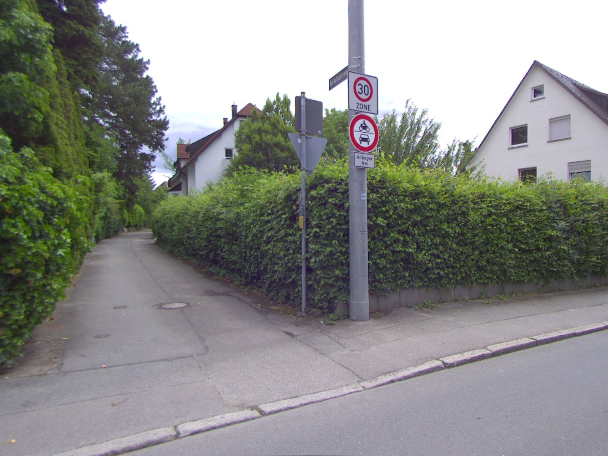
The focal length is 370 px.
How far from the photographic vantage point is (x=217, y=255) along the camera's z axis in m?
11.2

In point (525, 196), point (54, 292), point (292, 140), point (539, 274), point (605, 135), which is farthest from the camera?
point (605, 135)

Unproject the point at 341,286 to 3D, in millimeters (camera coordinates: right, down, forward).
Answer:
(635, 943, 6224)

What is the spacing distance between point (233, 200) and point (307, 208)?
4.18 meters

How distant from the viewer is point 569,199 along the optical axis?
9.65 metres

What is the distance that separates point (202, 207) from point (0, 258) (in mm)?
8440

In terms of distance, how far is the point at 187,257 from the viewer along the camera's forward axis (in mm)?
15227

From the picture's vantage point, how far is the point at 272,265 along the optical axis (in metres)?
6.96

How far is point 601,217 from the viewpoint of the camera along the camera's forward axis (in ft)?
33.5

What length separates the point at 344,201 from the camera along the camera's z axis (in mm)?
6118

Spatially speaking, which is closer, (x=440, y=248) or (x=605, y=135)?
(x=440, y=248)

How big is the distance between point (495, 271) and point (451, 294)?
1.48m

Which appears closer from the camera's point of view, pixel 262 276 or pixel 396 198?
pixel 396 198

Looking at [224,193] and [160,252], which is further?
[160,252]

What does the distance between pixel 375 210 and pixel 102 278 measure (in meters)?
7.57

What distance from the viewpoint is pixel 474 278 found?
7890 mm

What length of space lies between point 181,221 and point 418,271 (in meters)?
11.2

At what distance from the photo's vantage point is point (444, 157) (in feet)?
70.2

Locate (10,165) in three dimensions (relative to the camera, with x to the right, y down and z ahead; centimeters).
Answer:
(-307, -63, 400)

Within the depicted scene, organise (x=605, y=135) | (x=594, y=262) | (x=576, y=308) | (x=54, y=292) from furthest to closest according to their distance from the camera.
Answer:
(x=605, y=135)
(x=594, y=262)
(x=576, y=308)
(x=54, y=292)

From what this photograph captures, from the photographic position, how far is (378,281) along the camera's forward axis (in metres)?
6.53

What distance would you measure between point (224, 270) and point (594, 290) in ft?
32.1

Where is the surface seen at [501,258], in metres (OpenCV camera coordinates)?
(4.37, 0.66, 8.16)
